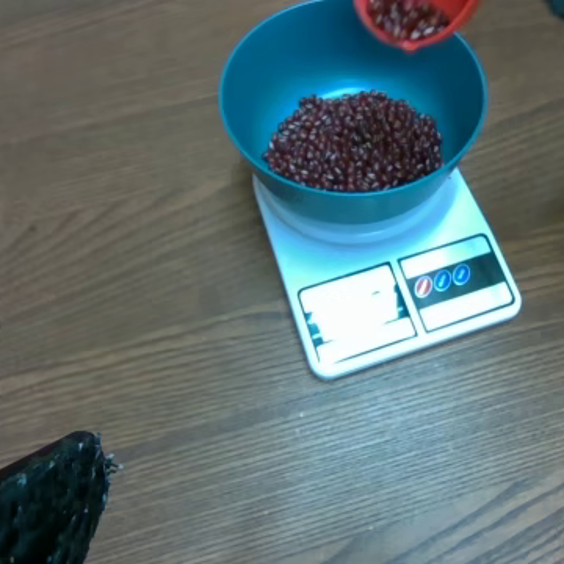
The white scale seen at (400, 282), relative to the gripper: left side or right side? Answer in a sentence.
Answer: To line up with the white scale, the gripper must shift right.
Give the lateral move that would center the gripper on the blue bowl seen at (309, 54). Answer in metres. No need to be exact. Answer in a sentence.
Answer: Lining my fingers up with the blue bowl takes a sideways move of 0.03 meters to the left.
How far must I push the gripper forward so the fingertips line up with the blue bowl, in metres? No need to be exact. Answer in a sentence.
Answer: For the fingertips to be even with the blue bowl, the arm must advance 0.34 meters.
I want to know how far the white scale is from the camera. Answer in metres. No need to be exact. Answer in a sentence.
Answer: The camera sees the white scale at a depth of 0.35 meters.
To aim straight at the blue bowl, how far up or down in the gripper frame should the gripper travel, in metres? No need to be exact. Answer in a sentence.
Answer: In the gripper's frame, the blue bowl sits relative to its pointing line, up or down, at 0.06 meters up.
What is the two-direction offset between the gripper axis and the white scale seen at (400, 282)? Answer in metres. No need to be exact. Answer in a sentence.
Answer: Move the gripper 0.03 meters to the right and 0.08 meters down.
